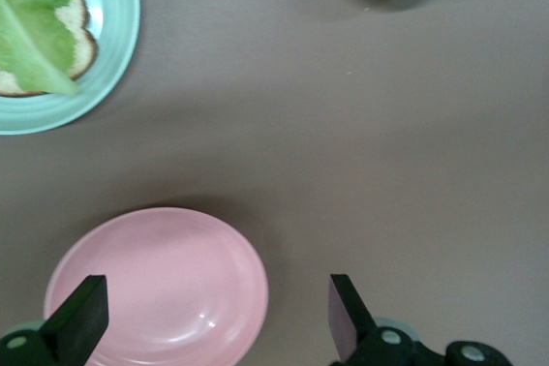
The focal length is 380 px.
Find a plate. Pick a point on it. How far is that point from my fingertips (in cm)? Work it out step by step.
Where the fingertips would meet: pixel (219, 282), depth ≈ 16.4 cm
Plate: pixel (187, 284), depth ≈ 36.9 cm
Ahead = object depth - fingertip depth = 36.9 - 16.4 = 20.5 cm
Right of the fingertips ≈ -4.5 cm
Down from the fingertips ≈ 7.9 cm
Straight-line distance = sqrt(ahead^2 + right^2 + down^2) = sqrt(20.5^2 + (-4.5)^2 + 7.9^2) = 22.4 cm
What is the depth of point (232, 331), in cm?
38.1
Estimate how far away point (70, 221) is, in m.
0.334
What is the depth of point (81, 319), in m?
0.127
